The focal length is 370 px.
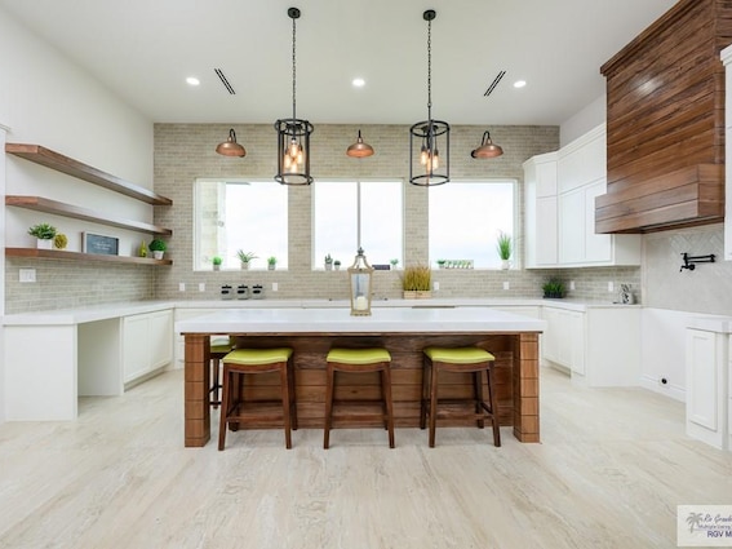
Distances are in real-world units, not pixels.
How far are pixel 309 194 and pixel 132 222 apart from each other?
92.0 inches

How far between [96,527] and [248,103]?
181 inches

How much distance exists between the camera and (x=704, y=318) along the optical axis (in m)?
2.78

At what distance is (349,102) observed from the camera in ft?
15.8

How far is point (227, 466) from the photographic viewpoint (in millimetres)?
2364

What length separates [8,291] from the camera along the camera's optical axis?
3123 millimetres

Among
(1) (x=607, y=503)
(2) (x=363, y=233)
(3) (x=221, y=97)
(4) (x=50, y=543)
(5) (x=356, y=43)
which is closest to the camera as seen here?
(4) (x=50, y=543)

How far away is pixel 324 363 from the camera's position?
9.62 ft

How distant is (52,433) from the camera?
9.36ft

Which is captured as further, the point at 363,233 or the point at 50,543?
the point at 363,233

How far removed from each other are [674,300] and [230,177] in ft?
18.5

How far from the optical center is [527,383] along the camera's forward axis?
2.73 m

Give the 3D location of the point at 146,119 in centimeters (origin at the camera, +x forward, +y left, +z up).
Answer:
(525, 312, 220)

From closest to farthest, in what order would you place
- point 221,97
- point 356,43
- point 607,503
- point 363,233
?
point 607,503 → point 356,43 → point 221,97 → point 363,233

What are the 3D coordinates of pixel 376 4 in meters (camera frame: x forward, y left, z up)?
(3.09, -0.08, 2.23)

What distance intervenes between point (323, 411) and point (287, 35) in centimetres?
337

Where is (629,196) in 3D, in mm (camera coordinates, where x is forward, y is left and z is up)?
(3515, -2451, 721)

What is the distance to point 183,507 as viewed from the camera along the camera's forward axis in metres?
1.94

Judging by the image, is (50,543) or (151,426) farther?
(151,426)

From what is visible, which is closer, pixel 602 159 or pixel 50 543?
pixel 50 543

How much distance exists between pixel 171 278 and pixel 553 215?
5.48m

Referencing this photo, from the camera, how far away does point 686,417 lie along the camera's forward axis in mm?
3021

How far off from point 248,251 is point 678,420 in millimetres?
5284
